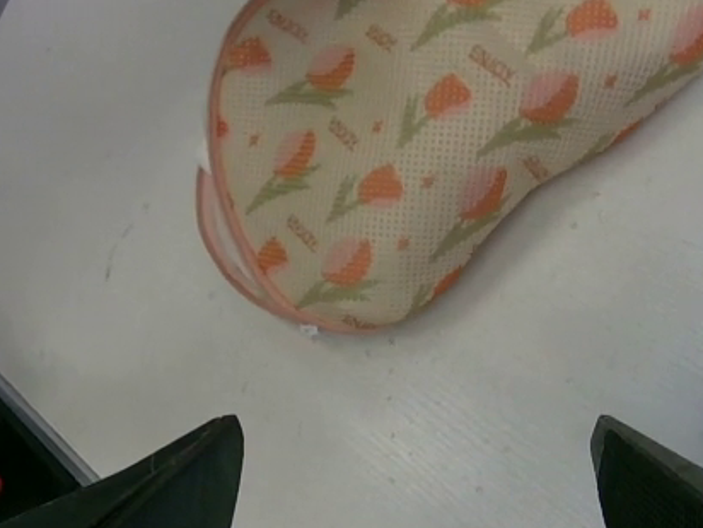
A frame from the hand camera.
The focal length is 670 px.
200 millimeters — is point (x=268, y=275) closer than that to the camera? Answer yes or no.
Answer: no
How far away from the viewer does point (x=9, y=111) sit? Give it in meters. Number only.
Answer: 0.596
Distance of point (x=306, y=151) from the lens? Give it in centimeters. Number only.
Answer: 36.0
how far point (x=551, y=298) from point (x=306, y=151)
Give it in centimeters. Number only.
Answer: 14.8
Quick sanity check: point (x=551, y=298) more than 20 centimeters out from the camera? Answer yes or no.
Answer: yes
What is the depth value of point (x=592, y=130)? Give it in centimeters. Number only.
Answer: 31.5
